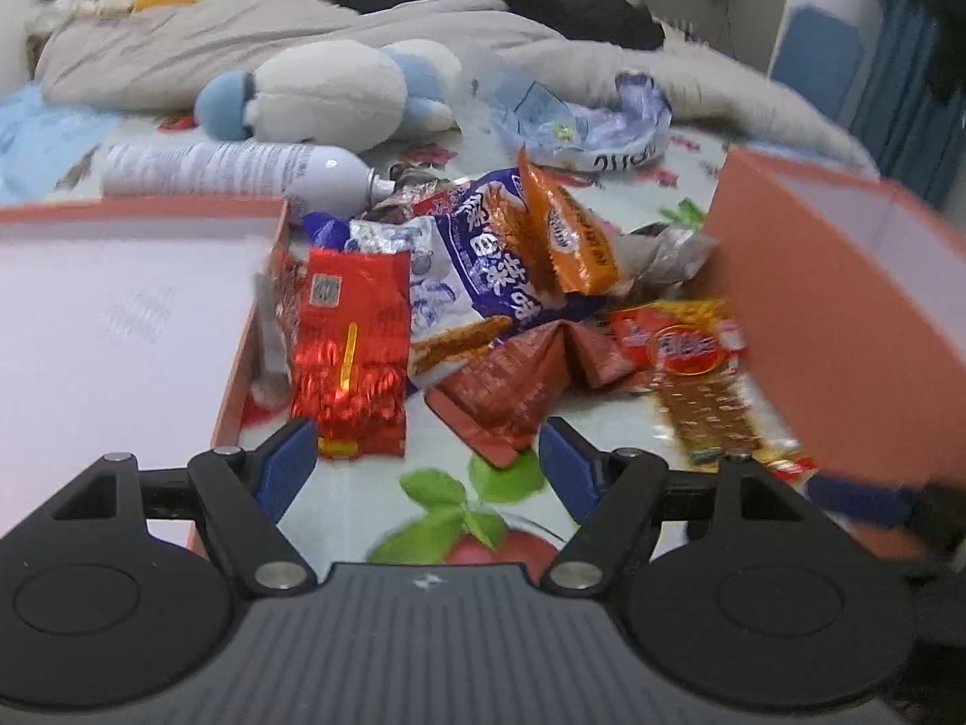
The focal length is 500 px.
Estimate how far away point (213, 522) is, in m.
0.072
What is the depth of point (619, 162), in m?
0.479
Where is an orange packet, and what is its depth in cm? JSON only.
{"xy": [577, 244], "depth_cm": 27.3}
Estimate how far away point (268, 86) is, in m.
0.361
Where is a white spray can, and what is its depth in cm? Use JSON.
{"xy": [332, 181], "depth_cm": 33.2}
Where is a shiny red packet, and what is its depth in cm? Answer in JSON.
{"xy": [350, 356], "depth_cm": 23.2}
